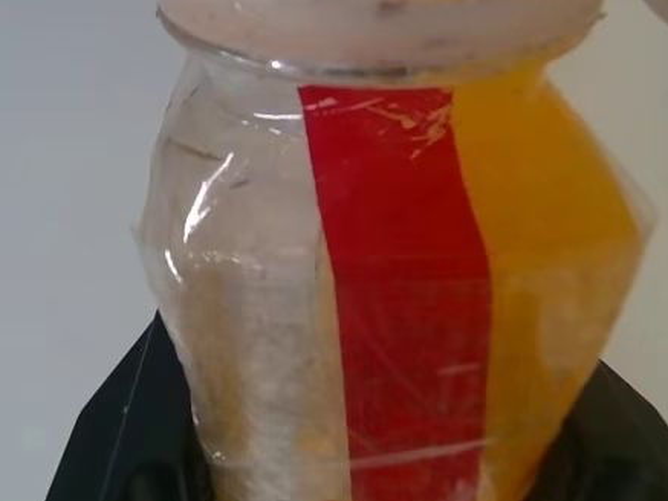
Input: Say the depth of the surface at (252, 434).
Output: 6.5 cm
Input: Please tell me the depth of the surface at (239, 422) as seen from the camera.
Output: 6.6 cm
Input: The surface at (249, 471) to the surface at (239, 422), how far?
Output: 0.6 cm
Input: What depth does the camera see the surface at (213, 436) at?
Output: 6.8 cm
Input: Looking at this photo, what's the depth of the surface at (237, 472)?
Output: 6.8 cm
